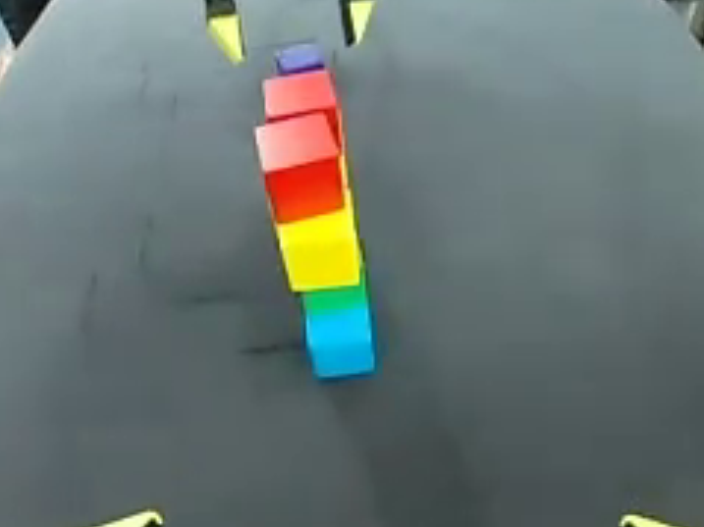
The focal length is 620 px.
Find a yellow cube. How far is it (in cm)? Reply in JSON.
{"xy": [316, 242], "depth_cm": 24.7}
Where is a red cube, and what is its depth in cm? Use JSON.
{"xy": [296, 151], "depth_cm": 23.5}
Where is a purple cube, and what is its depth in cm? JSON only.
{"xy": [304, 57], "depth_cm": 43.3}
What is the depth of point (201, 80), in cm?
47.6
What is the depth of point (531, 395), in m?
0.302
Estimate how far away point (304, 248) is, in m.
0.247
